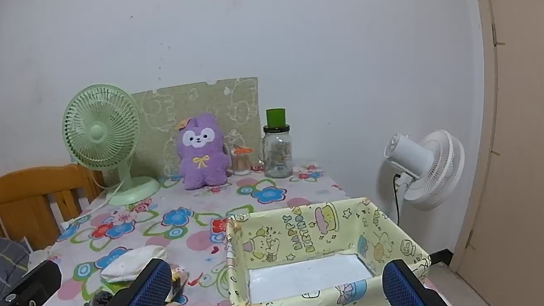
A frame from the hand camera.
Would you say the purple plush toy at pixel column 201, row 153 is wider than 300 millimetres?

Nope

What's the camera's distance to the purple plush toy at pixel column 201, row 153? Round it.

About 67 centimetres

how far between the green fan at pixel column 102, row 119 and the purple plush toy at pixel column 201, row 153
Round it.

About 28 centimetres

